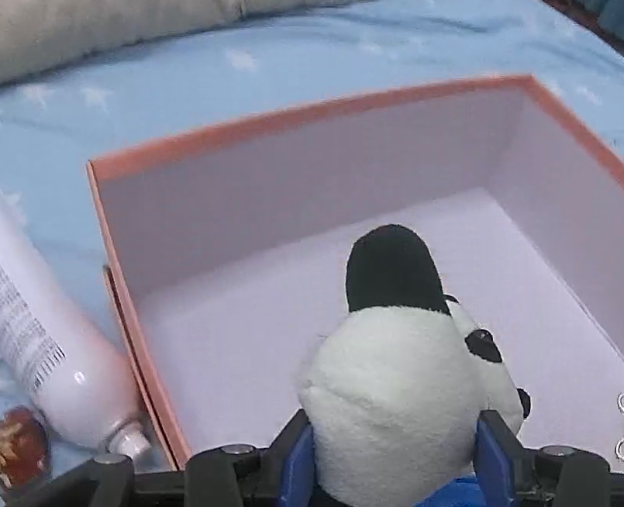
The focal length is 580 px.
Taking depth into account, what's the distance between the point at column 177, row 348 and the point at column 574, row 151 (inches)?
11 inches

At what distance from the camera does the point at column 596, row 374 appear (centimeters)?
36 centimeters

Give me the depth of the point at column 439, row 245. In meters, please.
0.42 meters

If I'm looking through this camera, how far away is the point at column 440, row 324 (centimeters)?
15 centimeters

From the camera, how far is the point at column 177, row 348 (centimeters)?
35 centimeters

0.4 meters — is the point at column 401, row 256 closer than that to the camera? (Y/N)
Y

